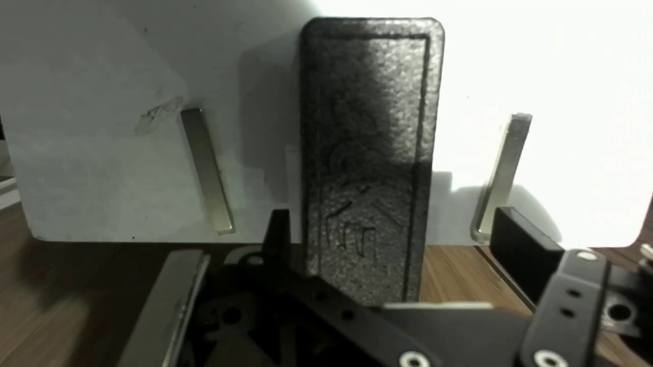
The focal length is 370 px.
Prompt: What's the depth to pixel x=472, y=166? Use a full sentence.
Response: Pixel x=472, y=166 is at a depth of 17.6 centimetres.

Prompt: Now find how far pixel x=472, y=166 is from pixel x=81, y=263. Use a full sentence.
Response: In the real scene, pixel x=81, y=263 and pixel x=472, y=166 are separated by 60.5 centimetres, point to point.

Prompt: Pixel x=578, y=272 is less than 20 centimetres from camera, true?
Response: Yes.

Prompt: how far away is pixel x=314, y=101 from pixel x=383, y=70
Use a full sentence.
Response: Measured in 3D, the distance from pixel x=383, y=70 to pixel x=314, y=101 is 2.8 centimetres.

Prompt: Camera-to-pixel x=314, y=101 range? Use a full sentence.
Response: Pixel x=314, y=101 is at a depth of 14.0 centimetres.

